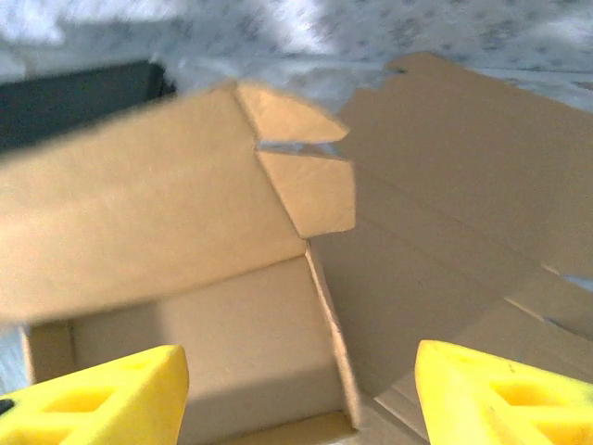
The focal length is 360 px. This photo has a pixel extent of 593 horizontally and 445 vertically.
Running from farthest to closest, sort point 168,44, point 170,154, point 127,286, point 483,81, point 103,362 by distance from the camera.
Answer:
point 168,44 > point 483,81 > point 103,362 > point 127,286 > point 170,154

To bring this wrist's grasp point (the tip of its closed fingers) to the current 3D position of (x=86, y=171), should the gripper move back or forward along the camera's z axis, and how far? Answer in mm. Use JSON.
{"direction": "forward", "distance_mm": 74}

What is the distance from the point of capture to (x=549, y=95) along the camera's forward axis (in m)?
0.451

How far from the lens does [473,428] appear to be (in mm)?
66

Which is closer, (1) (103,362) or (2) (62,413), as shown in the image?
(2) (62,413)

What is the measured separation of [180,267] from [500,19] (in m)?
0.477

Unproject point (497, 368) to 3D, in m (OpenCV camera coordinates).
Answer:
(0.041, 0.030, 0.074)

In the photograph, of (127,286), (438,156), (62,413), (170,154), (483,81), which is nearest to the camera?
(62,413)

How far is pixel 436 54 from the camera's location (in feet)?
1.670

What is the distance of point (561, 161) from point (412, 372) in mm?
295

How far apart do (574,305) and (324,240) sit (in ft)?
0.846

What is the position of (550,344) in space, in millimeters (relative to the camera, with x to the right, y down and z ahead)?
(241, 116, 341)

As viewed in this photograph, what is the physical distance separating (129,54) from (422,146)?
0.541 m

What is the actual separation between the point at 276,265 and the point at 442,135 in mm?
263

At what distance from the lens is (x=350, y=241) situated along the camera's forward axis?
0.417 m

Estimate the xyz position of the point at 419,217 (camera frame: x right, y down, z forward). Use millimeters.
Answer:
(139, -6, 415)

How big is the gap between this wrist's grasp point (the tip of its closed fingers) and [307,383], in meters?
0.298

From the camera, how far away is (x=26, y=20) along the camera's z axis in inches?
25.54

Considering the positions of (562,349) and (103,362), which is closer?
(562,349)

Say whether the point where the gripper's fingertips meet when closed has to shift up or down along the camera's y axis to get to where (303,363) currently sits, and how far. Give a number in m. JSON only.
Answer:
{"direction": "down", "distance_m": 0.109}

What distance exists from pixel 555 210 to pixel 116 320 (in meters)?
0.503

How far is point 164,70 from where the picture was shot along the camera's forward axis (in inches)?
20.37

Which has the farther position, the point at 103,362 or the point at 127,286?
the point at 103,362

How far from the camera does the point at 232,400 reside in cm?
36.8

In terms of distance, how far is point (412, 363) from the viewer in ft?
1.164

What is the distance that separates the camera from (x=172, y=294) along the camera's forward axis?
40.8cm

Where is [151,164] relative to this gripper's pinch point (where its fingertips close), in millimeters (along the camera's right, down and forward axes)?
(-71, -63, 78)
